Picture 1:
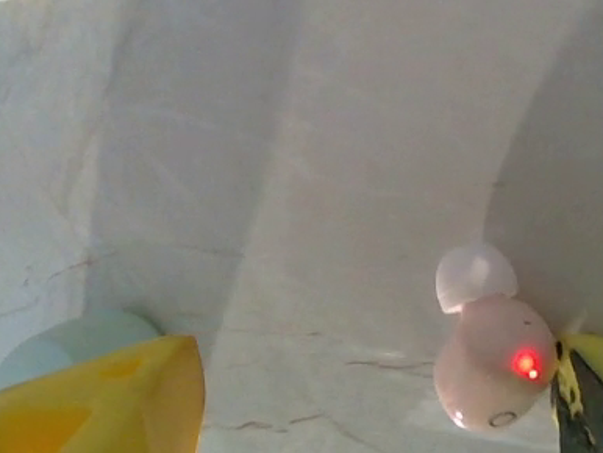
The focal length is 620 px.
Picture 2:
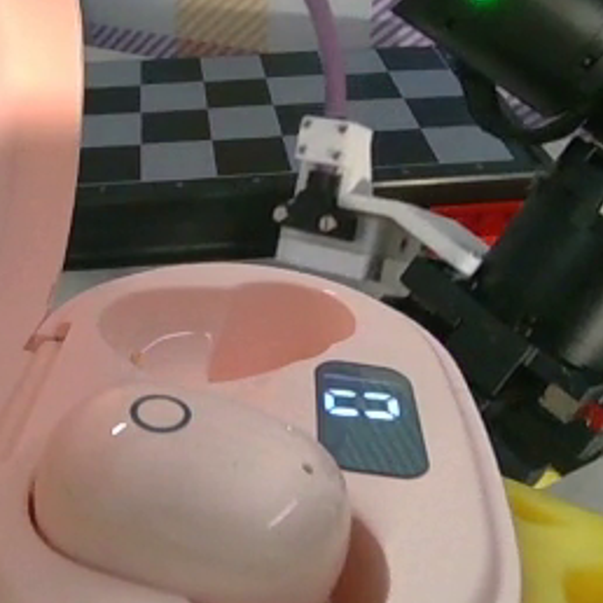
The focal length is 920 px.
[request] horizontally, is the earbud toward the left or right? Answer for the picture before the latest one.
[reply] right
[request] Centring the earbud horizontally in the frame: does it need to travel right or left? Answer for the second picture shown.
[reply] right
